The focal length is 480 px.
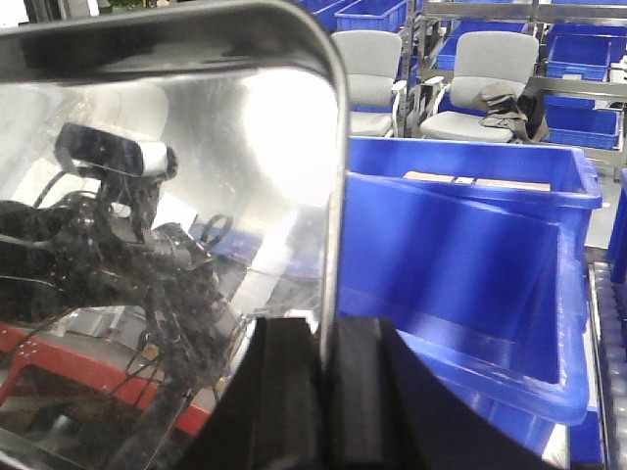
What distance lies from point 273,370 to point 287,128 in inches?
4.35

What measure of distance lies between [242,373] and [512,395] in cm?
25.2

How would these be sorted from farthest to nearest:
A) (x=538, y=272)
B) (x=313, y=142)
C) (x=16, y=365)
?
(x=538, y=272) > (x=16, y=365) > (x=313, y=142)

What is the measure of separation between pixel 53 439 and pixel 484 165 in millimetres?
647

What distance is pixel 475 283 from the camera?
0.634m

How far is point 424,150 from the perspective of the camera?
0.746 m

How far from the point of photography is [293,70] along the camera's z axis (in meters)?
0.183

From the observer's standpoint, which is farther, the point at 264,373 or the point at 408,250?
the point at 408,250

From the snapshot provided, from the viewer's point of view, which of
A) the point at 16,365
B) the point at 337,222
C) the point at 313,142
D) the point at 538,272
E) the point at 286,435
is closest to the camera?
the point at 286,435

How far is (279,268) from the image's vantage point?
17.7 centimetres

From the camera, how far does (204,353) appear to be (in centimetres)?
21.0

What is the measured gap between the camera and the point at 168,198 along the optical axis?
0.224 m

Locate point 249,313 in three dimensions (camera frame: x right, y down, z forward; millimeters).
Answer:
(-25, 38, 198)

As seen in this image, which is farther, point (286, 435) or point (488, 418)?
point (488, 418)

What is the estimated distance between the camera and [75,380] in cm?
24.5

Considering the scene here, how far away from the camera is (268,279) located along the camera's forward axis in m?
0.182

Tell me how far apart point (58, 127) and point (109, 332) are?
0.353ft

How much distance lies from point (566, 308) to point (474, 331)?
302mm

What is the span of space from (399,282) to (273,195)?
53.5 cm

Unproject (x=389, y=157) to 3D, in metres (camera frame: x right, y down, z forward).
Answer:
(0.124, -0.101, 0.763)

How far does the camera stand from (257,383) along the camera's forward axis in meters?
0.096

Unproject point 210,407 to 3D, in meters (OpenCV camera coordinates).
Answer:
(-0.043, 0.080, 0.209)
